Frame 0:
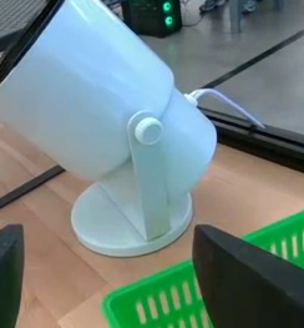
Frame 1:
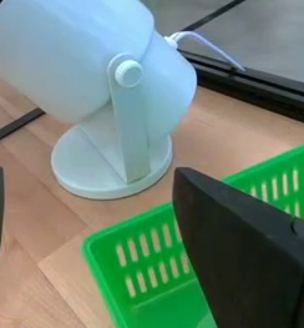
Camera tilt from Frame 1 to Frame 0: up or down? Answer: up
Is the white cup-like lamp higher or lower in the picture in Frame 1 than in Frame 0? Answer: higher
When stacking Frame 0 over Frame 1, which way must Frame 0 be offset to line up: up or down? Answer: up
